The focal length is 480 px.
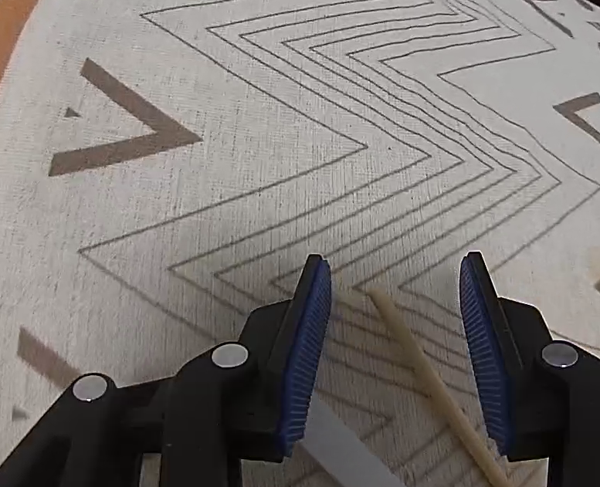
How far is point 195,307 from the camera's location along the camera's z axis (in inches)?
4.72

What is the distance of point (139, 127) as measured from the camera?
13.2 centimetres

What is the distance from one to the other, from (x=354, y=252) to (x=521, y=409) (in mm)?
75

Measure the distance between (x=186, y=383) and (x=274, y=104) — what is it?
0.096 m

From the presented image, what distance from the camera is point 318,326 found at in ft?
0.359

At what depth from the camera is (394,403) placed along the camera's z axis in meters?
0.123

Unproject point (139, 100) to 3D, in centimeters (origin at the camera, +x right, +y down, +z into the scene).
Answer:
(-5.0, -4.1, 13.5)

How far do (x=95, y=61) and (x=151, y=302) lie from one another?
7.8 cm

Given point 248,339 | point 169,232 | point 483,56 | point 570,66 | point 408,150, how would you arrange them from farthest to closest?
point 570,66, point 483,56, point 408,150, point 169,232, point 248,339

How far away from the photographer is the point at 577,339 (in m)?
0.148

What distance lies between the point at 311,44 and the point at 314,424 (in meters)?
0.125

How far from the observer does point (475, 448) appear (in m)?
0.121

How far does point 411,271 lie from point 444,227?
21 mm

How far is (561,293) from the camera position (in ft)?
0.501

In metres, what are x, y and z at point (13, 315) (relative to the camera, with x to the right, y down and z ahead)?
(-0.073, 0.021, 0.104)

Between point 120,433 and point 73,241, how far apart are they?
0.187 feet

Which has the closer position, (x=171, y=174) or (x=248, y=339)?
(x=248, y=339)

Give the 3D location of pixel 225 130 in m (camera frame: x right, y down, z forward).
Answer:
(-0.023, -0.033, 0.140)

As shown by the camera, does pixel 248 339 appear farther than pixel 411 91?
No

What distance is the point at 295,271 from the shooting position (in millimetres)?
131

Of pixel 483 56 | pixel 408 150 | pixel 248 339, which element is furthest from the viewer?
pixel 483 56

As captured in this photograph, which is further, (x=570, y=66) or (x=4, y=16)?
(x=570, y=66)

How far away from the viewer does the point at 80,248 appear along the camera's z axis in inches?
4.56
